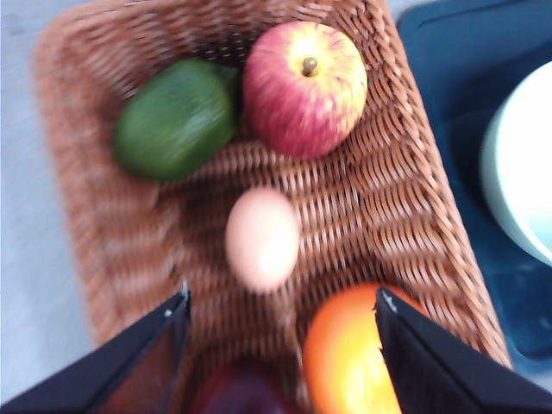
Question: Starting from the centre of the picture, which direction leads toward the dark tray at <472, 49>, left or right? Return JSON.
Answer: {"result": "right"}

Question: If the red-yellow apple should be pushed away from the green fruit at <181, 116>, do the fingers go on its right or left side in the camera image? Return JSON.
Answer: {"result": "left"}

